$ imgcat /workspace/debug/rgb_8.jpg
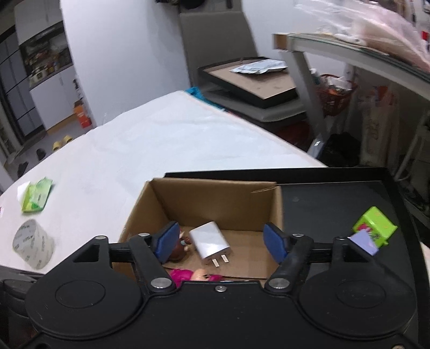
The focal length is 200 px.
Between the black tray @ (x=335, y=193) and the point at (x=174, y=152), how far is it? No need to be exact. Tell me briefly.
Just about 13 in.
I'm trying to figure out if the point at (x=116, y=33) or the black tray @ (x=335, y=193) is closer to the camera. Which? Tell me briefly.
Closer: the black tray @ (x=335, y=193)
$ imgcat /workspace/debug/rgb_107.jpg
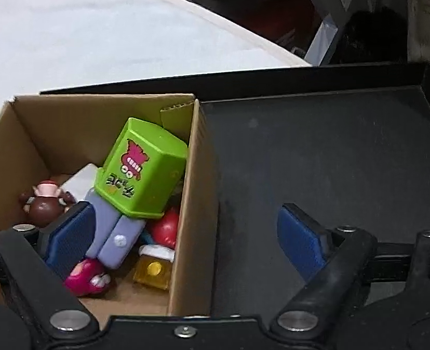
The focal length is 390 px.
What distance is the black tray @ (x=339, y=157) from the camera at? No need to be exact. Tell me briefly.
Somewhere near 12 in.
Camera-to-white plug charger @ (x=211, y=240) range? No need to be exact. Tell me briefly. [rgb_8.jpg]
Maybe 9 in.
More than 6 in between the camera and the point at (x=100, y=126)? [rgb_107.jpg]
yep
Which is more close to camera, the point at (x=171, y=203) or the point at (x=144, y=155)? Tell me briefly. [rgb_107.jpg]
It's the point at (x=144, y=155).
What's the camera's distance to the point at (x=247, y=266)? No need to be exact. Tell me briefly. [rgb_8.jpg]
Roughly 9 in from the viewpoint.
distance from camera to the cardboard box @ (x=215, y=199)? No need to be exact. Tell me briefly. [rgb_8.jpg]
9 in.
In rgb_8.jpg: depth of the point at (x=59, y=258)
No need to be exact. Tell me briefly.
Depth: 9 in.
